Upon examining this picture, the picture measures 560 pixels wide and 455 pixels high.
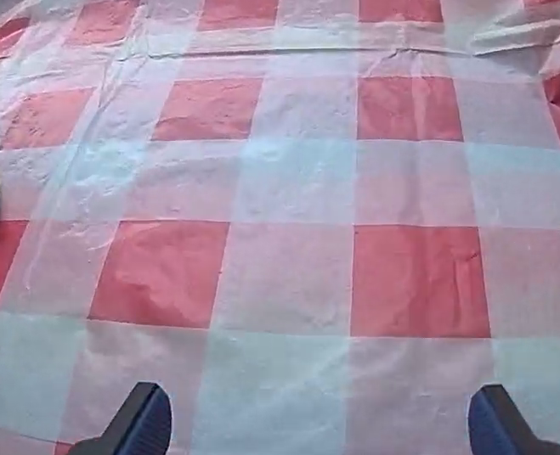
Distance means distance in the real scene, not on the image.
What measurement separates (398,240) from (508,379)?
7.6 cm

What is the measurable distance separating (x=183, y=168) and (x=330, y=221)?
0.08 meters

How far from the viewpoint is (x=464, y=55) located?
29.7 cm

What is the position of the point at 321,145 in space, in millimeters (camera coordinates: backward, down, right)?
(-263, -42, 21)

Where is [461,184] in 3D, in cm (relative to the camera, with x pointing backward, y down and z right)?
(-23.9, -2.1, 8.6)

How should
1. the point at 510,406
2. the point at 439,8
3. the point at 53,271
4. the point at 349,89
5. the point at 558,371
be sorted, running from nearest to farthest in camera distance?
the point at 510,406 → the point at 558,371 → the point at 53,271 → the point at 349,89 → the point at 439,8

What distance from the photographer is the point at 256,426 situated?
0.592 ft

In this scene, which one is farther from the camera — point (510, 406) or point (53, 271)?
point (53, 271)

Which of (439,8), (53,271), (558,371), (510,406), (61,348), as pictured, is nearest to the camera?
(510,406)

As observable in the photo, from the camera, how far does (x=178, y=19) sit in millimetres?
354

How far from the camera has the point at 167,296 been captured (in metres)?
0.22

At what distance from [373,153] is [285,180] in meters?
0.05

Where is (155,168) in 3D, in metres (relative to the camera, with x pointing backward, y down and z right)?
(-0.267, -0.031, -0.065)

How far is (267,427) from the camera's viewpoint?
180 millimetres

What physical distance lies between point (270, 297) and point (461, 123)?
0.14 meters

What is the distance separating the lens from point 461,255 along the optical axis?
21.6 centimetres

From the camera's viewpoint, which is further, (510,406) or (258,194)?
(258,194)

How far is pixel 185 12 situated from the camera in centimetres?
35.6

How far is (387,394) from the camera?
0.18 meters

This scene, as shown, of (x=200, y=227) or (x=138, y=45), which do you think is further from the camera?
(x=138, y=45)

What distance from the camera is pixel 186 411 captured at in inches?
7.36

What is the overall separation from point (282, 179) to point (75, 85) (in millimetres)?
174
